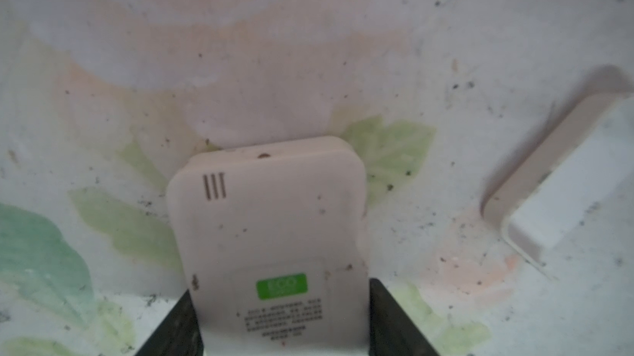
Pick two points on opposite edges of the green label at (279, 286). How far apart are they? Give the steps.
True span ≈ 1.5 cm
Edges: (257, 290), (306, 282)
Span in pixels = √((306 − 257)² + (290 − 282)²) = 50 px
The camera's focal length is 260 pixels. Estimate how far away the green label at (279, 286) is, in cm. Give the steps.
Distance = focal length × true span / span in pixels = 260 × 1.5 / 50 = 7.8 cm
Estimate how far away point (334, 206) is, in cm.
7.2
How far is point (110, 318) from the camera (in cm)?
9.8
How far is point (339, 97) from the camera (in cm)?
8.0
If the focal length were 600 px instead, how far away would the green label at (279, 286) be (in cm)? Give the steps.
Distance = focal length × true span / span in pixels = 600 × 1.5 / 50 = 18.0 cm
